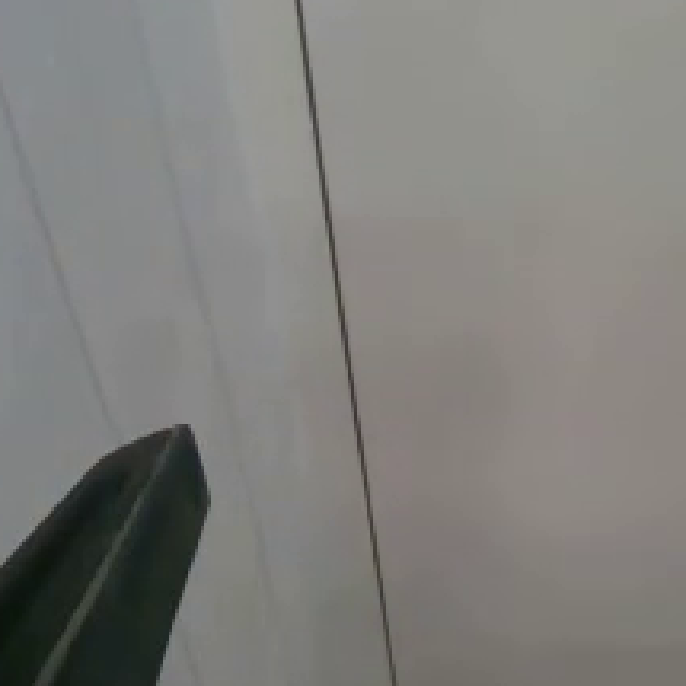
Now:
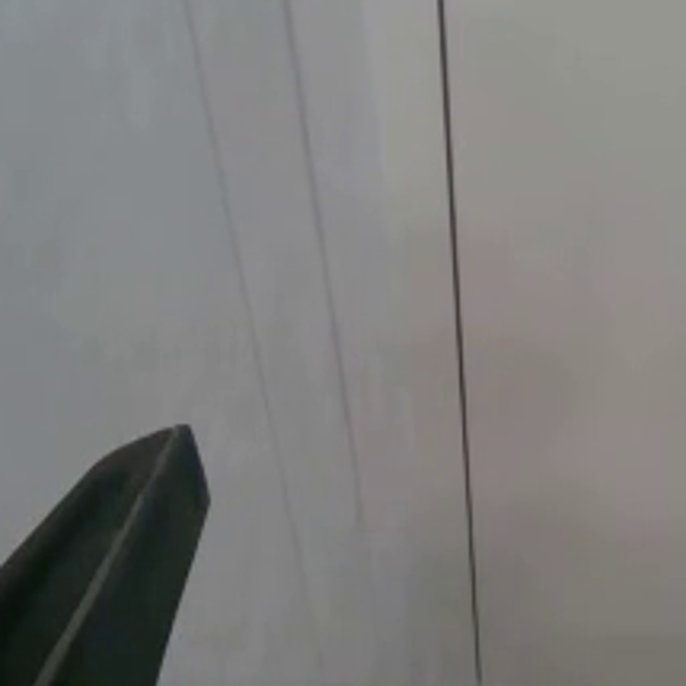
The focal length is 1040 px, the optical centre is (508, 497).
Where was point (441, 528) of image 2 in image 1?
[350, 571]
